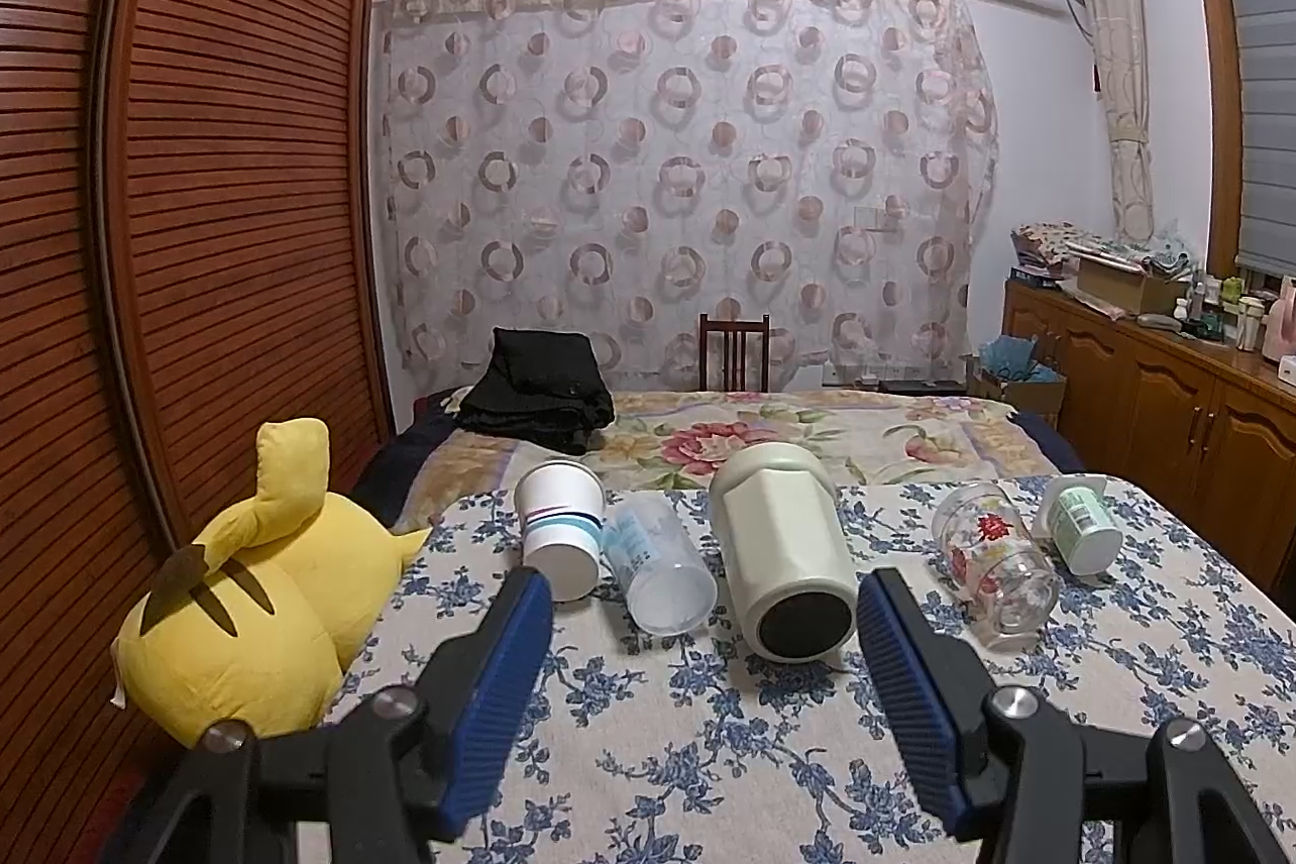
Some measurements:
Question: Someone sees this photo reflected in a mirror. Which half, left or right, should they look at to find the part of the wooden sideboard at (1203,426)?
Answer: left

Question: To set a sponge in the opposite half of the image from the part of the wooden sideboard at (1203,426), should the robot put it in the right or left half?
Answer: left

